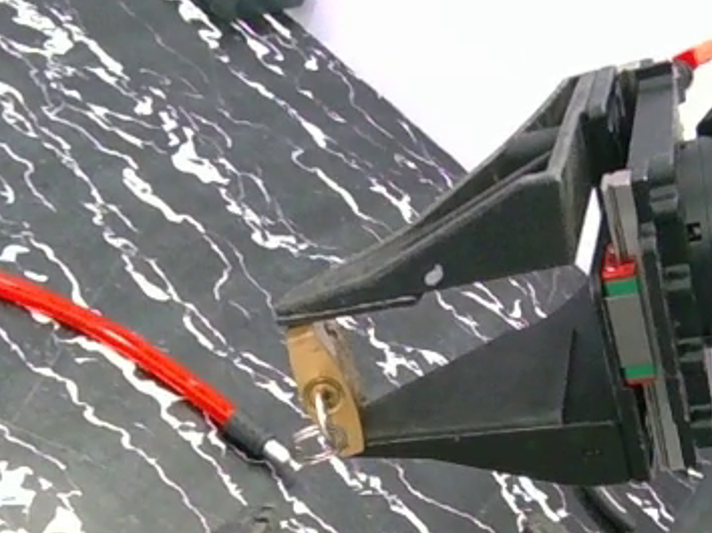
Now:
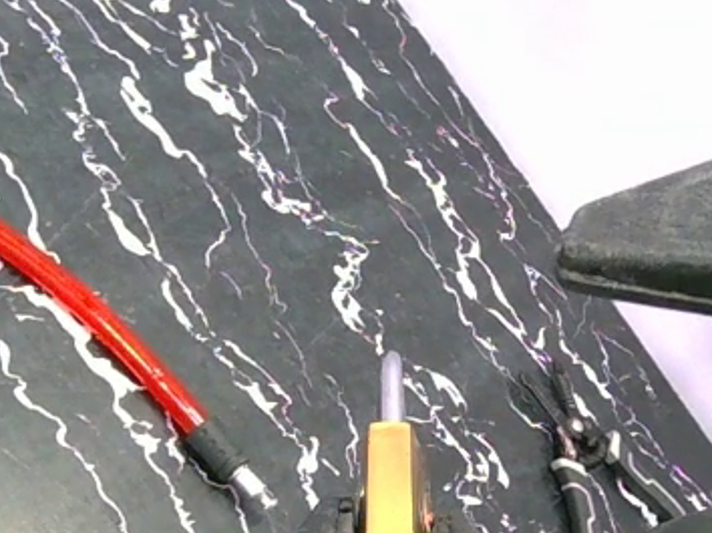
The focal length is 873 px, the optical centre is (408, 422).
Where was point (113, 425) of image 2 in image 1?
[164, 428]
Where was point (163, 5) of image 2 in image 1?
[146, 108]
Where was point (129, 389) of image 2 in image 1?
[172, 400]
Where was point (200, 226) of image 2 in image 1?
[206, 270]
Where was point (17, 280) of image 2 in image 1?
[71, 334]
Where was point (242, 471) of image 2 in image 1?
[270, 444]
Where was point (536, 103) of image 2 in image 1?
[477, 117]
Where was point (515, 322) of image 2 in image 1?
[491, 300]
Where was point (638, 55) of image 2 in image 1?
[550, 54]
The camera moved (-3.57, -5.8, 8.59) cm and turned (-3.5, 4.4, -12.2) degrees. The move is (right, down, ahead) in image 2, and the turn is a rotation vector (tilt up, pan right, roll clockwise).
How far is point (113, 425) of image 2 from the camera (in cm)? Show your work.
Match in image 1: (164, 428)
Lens distortion: small
With the camera's turn undone = (164, 428) rotated by (3.5, -4.4, 12.2) degrees = (100, 314)
Parallax in y = 314 - 425 = -111 px
Pixels from centre = 314 - 422 = -108 px
Depth = (focal length * move down - pixels from centre * move ahead) / parallax = (873 * (-5.8) - (-108) * 8.59) / (-111) = (-5063.4 - (-927.72)) / (-111) = -4135.68 / (-111) = 37.3 cm
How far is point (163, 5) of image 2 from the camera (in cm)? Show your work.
Match in image 1: (146, 108)
Lens distortion: small
With the camera's turn undone = (146, 108) rotated by (3.5, -4.4, 12.2) degrees = (146, -20)
Parallax in y = -20 - 5 = -25 px
Pixels from centre = -20 - 422 = -442 px
Depth = (focal length * move down - pixels from centre * move ahead) / parallax = (873 * (-5.8) - (-442) * 8.59) / (-25) = (-5063.4 - (-3796.78)) / (-25) = -1266.62 / (-25) = 50.7 cm
